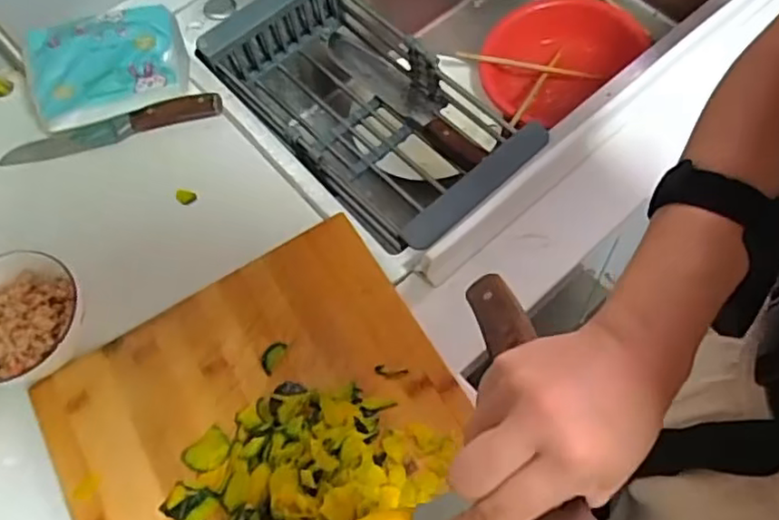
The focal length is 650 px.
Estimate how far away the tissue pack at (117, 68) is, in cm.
66.7
